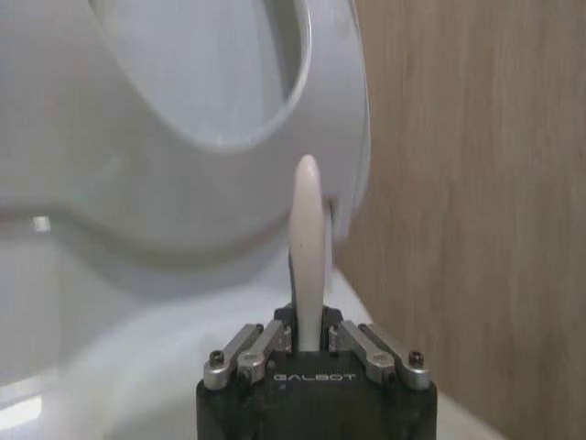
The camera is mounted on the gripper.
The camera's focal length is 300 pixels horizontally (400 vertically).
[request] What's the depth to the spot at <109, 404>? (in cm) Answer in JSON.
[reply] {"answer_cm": 18}
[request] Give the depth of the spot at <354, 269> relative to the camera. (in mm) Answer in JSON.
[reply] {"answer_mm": 753}
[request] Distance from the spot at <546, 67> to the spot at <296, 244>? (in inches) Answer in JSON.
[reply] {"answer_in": 20}
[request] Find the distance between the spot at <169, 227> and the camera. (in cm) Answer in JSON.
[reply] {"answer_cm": 22}
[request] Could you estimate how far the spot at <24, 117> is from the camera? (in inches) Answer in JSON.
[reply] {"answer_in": 6}
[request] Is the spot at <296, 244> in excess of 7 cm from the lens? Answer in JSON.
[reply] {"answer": true}
